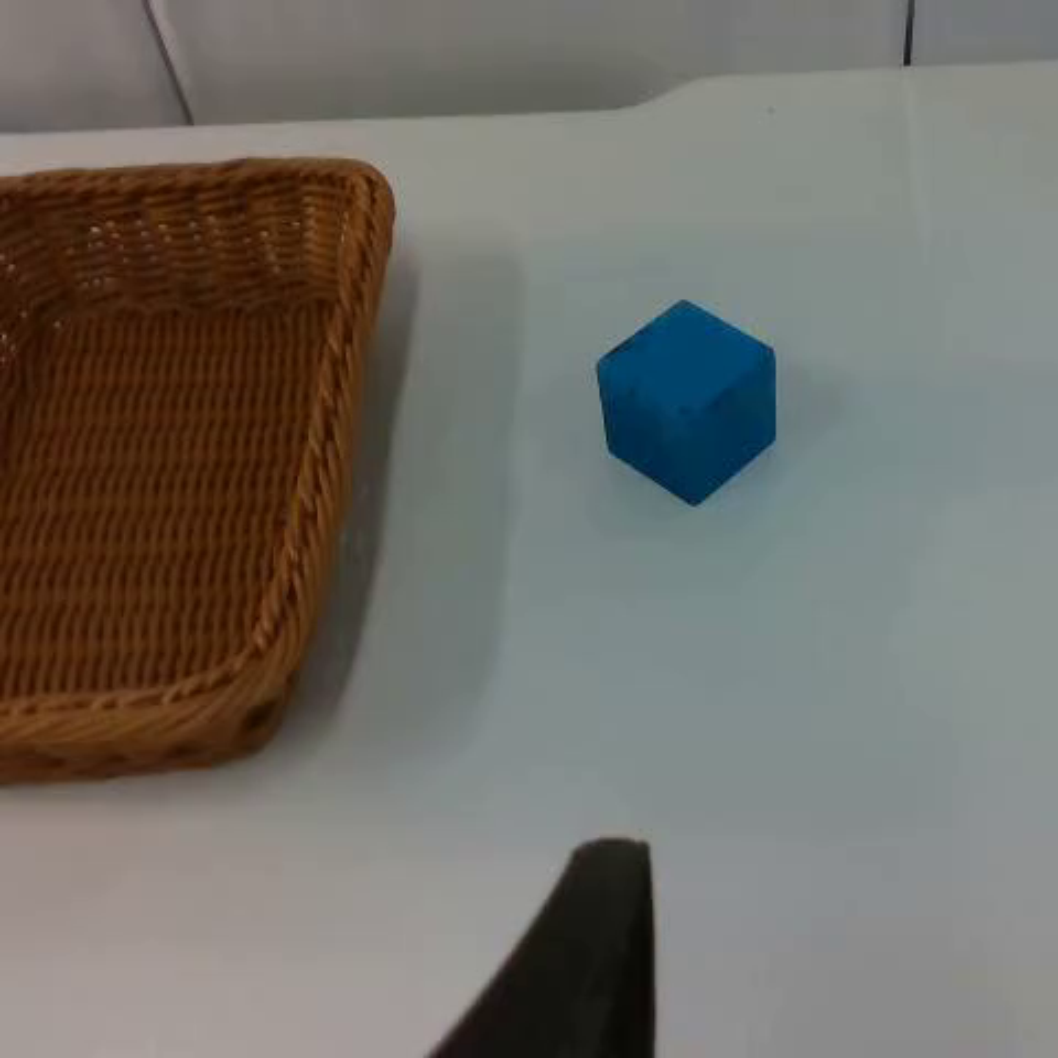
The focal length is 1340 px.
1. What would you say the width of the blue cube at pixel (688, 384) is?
7.4 cm.
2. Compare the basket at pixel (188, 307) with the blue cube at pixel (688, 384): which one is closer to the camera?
The blue cube.
